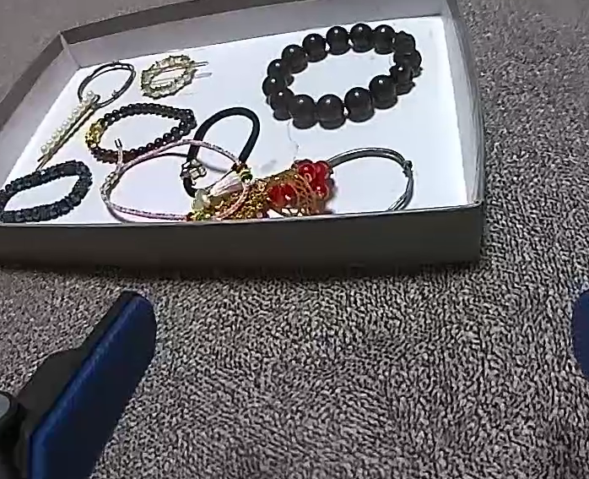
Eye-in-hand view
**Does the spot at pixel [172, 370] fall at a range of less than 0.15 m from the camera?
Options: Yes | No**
No

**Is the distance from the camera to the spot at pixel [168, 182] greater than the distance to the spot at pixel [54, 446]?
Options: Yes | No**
Yes

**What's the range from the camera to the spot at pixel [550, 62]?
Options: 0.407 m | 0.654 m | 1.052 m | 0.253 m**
0.253 m

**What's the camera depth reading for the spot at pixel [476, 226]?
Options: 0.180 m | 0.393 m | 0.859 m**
0.180 m

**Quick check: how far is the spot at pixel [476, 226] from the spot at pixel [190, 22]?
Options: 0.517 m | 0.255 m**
0.255 m

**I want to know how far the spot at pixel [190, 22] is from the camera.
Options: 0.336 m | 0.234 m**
0.336 m

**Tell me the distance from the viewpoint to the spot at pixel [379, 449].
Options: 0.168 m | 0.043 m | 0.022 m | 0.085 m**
0.168 m

